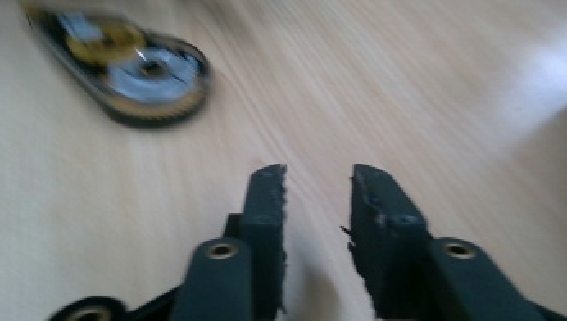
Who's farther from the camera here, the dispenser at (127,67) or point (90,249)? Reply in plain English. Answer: The dispenser at (127,67) is further.
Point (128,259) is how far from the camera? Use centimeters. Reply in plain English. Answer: Point (128,259) sits about 11.1 centimetres away.
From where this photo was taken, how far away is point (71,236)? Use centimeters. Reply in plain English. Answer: I'd estimate 11.2 centimetres.
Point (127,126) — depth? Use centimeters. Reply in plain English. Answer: Maybe 14.6 centimetres.
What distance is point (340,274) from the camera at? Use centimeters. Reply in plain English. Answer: Point (340,274) sits about 12.0 centimetres away.
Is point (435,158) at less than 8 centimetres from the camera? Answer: Nope.
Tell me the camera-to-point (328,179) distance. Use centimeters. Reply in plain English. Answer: Point (328,179) sits about 14.7 centimetres away.
